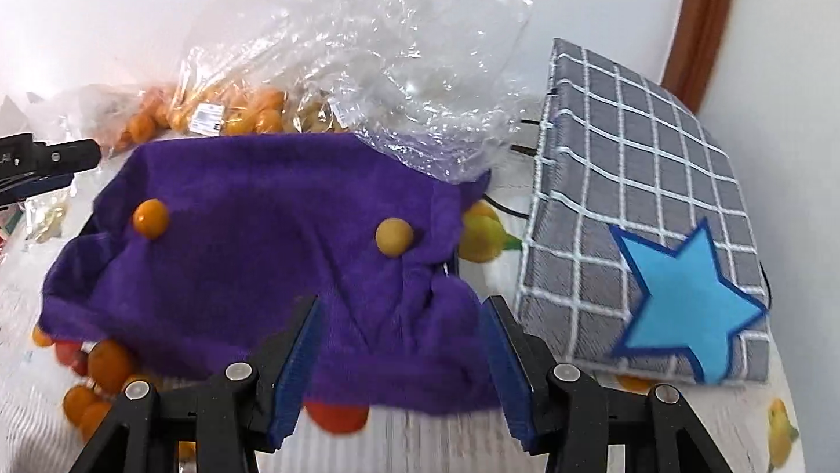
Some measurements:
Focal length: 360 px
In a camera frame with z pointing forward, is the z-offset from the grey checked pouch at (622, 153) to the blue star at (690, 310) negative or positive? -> negative
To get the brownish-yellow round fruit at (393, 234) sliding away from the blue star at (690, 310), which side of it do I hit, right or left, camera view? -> right
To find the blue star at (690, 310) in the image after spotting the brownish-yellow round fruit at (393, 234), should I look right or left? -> right
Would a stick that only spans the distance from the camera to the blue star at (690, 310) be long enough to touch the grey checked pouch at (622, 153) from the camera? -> no
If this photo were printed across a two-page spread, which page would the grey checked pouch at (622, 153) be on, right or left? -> right
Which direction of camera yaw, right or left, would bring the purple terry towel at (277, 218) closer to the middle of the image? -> left
